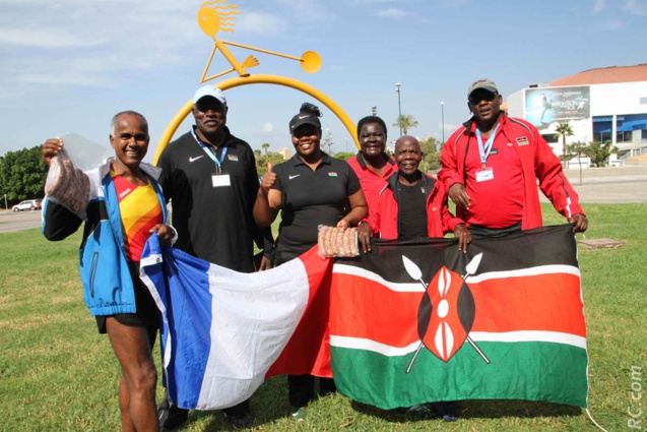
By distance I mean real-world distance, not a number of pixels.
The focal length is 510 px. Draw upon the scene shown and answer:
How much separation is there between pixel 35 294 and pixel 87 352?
178 inches

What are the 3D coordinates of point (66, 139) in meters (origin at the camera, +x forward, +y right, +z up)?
(2.92, -1.48, 0.44)

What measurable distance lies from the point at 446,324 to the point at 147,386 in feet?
7.03

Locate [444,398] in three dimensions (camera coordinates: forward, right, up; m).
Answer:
(3.78, 0.90, -1.36)

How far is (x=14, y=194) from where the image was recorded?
238 feet

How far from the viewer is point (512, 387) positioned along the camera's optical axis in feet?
12.2

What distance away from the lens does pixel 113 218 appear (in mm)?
3045

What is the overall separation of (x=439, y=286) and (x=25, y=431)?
3.46 meters

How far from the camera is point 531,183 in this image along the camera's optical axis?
4051 mm

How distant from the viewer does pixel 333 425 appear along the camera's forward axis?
396cm

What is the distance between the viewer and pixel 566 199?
406 centimetres

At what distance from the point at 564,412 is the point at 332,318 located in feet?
6.45

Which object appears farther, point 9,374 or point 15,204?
point 15,204

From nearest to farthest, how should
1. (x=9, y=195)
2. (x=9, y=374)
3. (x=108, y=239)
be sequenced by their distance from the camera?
1. (x=108, y=239)
2. (x=9, y=374)
3. (x=9, y=195)

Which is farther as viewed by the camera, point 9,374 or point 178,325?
point 9,374

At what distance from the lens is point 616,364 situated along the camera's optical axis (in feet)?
15.5

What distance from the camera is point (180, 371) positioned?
3.45 m

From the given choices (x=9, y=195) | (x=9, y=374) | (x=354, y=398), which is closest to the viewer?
(x=354, y=398)

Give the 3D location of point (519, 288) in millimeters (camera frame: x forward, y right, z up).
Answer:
(3842, 1479, -544)

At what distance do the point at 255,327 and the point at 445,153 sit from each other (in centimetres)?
215

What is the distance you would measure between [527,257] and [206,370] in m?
2.50

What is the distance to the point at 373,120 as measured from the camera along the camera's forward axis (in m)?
4.88

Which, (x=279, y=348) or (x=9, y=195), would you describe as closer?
(x=279, y=348)
